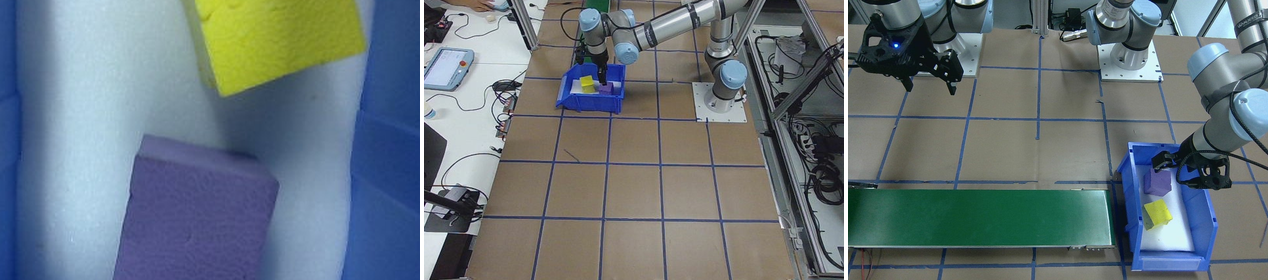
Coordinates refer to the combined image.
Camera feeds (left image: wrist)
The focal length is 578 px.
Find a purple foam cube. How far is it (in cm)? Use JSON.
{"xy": [192, 243], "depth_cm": 23.8}
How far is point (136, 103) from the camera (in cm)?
28.5
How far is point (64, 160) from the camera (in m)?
0.290
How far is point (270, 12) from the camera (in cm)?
21.9
